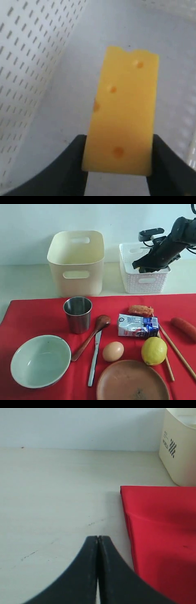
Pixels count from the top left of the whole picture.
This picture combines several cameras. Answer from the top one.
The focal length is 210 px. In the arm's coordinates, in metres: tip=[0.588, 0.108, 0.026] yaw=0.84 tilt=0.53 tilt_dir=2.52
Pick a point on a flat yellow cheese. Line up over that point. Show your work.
Flat yellow cheese: at (124, 96)
Going straight down, the gripper lands at: (118, 150)
Gap right in the image: about 0.003 m
Gap up in the image: about 0.030 m
Image right, in the arm's axes = (cos(yaw), sin(yaw)) = (cos(0.84), sin(0.84)) = (0.667, 0.745)
Image up, in the arm's axes = (-sin(yaw), cos(yaw)) = (-0.745, 0.667)
Move = gap right * image right + gap up * image up = 0.003 * (0.667, 0.745) + 0.030 * (-0.745, 0.667) = (-0.020, 0.022) m
Goal = tip + move = (0.588, 0.108) + (-0.020, 0.022) = (0.568, 0.130) m
Distance to move = sqrt((-0.020)^2 + 0.022^2) = 0.030 m
Already lined up (within 0.02 m)? 0.030 >= 0.02, so no
